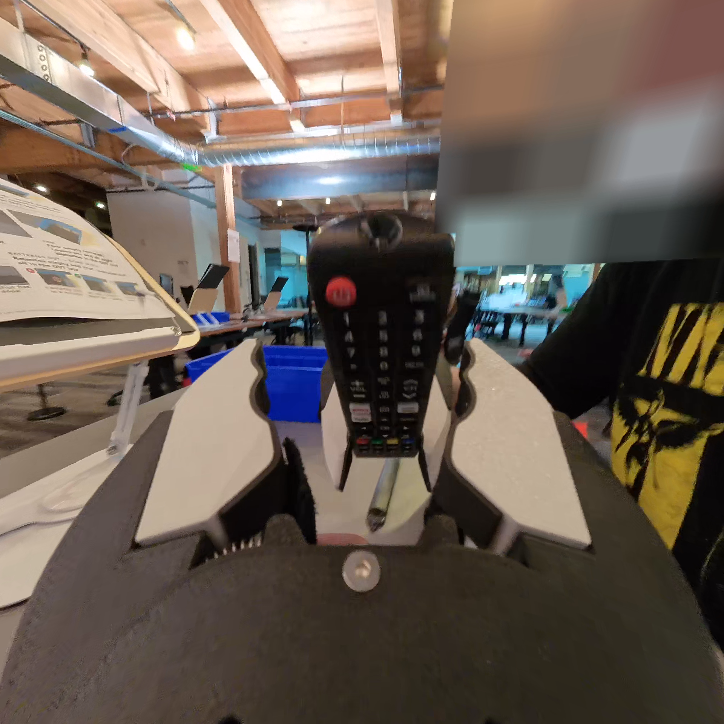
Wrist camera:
> Estimate the true distance between the point at (x=42, y=147) and the point at (x=130, y=477). Measure in feet. Leave out the unit.
23.7
> Of the point at (x=130, y=477) and the point at (x=26, y=260), which has the smaller depth?
point at (x=130, y=477)
> Depth to the point at (x=42, y=147), please. Measure in feet. Leave out the unit.
14.8
> Camera distance of the point at (x=268, y=327), in feet? Leave out the unit.
12.2
> Say the depth of the point at (x=123, y=94). Measure in feet. Leave out the unit.
12.2
> Is the distance from the camera to the point at (x=353, y=703) smaller than the distance from the camera to the point at (x=110, y=377)? Write 1 for yes and 0 for no.
1
> The point at (x=123, y=94) is how far from the point at (x=26, y=260), in feet? Leave out the unit.
17.5
